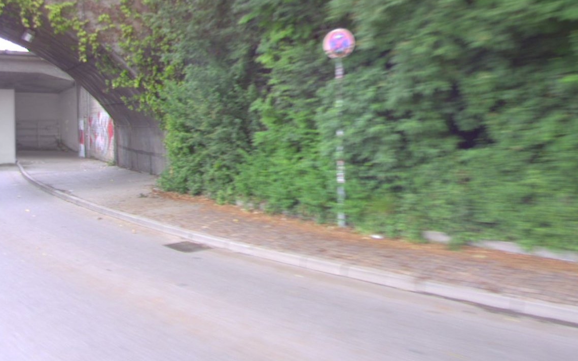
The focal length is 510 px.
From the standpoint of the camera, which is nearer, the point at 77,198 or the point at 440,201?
the point at 440,201

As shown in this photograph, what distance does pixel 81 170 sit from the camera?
77.8ft

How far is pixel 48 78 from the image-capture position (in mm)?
29685

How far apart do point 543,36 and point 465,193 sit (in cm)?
204

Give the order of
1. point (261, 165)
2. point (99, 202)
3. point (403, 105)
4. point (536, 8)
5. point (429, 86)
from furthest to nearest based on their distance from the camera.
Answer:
point (99, 202)
point (261, 165)
point (403, 105)
point (429, 86)
point (536, 8)

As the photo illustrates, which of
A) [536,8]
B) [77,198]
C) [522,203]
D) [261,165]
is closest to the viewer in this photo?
[536,8]

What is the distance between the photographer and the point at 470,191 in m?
6.17

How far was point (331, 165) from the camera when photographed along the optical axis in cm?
831

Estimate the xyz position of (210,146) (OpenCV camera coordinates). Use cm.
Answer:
(-172, -74, 1130)

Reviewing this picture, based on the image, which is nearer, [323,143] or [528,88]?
[528,88]

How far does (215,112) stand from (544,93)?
685 cm

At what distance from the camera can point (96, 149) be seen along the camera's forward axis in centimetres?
2824

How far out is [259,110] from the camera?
9737 millimetres

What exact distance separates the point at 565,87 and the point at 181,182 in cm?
925

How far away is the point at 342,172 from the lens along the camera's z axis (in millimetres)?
7918

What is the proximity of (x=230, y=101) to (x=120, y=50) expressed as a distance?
5.42 m

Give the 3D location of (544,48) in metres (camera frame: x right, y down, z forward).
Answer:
(2.97, -1.48, 5.55)

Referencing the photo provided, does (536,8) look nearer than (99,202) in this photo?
Yes

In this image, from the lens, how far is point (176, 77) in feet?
48.9

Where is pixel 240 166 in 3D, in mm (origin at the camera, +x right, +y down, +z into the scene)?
(-1023, -312, 10890)

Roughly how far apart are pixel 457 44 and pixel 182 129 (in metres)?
8.37

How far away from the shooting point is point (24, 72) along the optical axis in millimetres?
28866

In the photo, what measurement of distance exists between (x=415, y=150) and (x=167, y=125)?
7.70 metres
